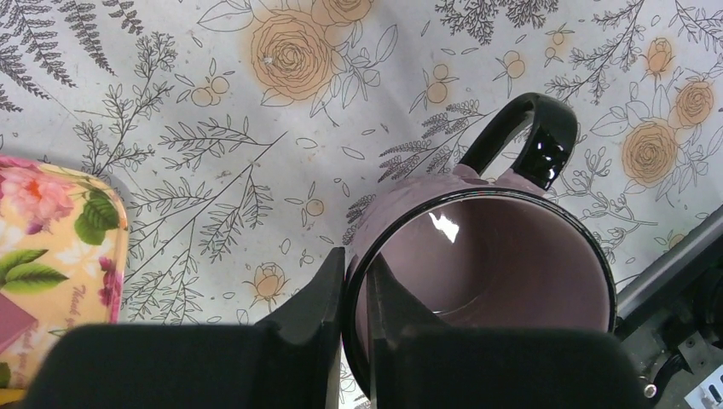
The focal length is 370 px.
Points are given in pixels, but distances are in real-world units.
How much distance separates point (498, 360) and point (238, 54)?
0.604 ft

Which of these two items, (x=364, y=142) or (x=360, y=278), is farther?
(x=364, y=142)

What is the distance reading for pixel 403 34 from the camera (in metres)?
0.188

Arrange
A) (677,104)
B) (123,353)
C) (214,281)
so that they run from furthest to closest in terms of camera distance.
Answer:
(677,104) > (214,281) > (123,353)

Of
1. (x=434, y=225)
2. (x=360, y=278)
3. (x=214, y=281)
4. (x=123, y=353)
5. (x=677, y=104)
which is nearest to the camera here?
(x=123, y=353)

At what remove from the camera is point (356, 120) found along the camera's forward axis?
0.191 meters

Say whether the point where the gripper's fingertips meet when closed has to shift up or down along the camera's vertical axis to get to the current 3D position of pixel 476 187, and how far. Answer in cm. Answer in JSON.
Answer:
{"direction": "up", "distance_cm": 2.5}

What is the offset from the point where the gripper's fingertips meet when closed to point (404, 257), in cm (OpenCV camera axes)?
(2.1, 0.4, 2.3)

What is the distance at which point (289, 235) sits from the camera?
194mm

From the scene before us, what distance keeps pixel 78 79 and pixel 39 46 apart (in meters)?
0.019

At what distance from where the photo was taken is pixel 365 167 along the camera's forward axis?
19.5 centimetres

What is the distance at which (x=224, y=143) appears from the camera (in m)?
0.182

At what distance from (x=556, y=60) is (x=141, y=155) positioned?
226 millimetres

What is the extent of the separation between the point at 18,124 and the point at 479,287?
0.223 metres

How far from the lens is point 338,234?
198mm

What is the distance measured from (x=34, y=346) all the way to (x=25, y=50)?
0.454ft

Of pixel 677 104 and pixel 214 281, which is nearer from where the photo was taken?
pixel 214 281

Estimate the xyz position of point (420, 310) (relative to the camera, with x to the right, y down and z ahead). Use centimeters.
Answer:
(1.3, 2.3, 8.4)

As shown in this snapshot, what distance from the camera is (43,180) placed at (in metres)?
0.167

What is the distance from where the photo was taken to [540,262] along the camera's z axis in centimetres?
13.9

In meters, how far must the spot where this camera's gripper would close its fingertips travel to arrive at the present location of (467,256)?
0.054

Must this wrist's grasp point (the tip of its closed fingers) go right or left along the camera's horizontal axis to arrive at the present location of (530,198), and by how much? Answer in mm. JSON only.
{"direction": "right", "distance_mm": 54}

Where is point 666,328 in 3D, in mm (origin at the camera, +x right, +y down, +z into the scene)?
(196, 78, 235)

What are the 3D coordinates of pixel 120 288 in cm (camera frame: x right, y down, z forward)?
(-11.2, 3.7, 16.7)

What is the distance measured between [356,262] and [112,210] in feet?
0.430

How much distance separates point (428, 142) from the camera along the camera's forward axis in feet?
0.653

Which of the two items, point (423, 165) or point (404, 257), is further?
point (423, 165)
